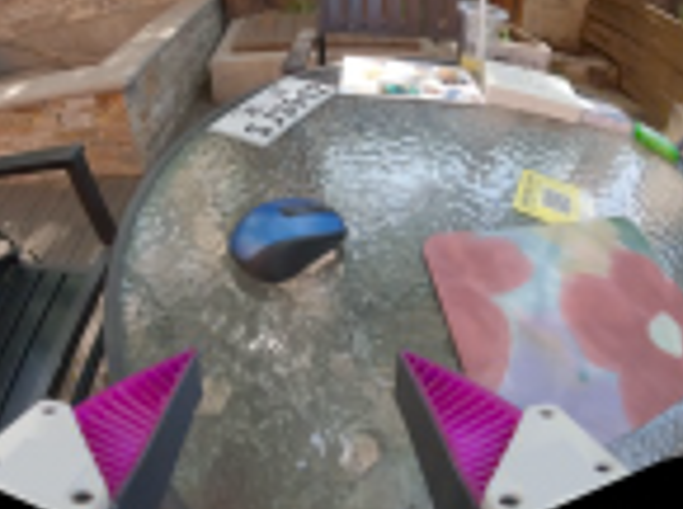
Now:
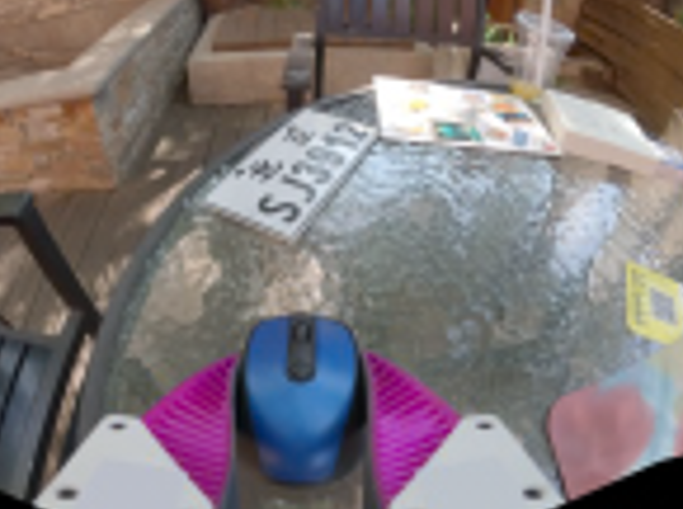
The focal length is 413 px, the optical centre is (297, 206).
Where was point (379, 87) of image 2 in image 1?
[346, 62]
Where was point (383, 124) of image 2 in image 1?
[343, 85]
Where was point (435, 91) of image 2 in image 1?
[392, 64]
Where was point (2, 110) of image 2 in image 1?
[39, 101]
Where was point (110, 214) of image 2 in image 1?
hidden
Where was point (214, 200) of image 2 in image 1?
[217, 127]
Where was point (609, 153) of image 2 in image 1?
[530, 102]
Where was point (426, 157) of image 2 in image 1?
[374, 107]
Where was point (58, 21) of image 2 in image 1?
[86, 25]
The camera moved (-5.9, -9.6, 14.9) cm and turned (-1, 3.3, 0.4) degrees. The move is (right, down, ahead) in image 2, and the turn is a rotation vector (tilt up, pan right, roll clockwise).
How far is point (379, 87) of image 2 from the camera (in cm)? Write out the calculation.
Same point in image 1: (346, 62)
Lens distortion: small
Without the rotation = (346, 62) rotated by (1, -3.3, -0.4) degrees = (321, 54)
Disparity in x = 321 - 379 = -58 px
Pixels from centre = 321 - 297 = 24 px
Depth = (focal length × move right - pixels from centre × move ahead) / disparity = (413 × (-5.9) - 24 × 14.9) / (-58) = (-2436.7 - 357.6) / (-58) = -2794.3 / (-58) = 48.2 cm
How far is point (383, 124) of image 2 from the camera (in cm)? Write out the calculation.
Same point in image 1: (343, 85)
Lens distortion: small
Without the rotation = (343, 85) rotated by (1, -3.3, -0.4) degrees = (318, 77)
Disparity in x = 318 - 383 = -65 px
Pixels from centre = 318 - 297 = 21 px
Depth = (focal length × move right - pixels from centre × move ahead) / disparity = (413 × (-5.9) - 21 × 14.9) / (-65) = (-2436.7 - 312.9) / (-65) = -2749.6 / (-65) = 42.3 cm
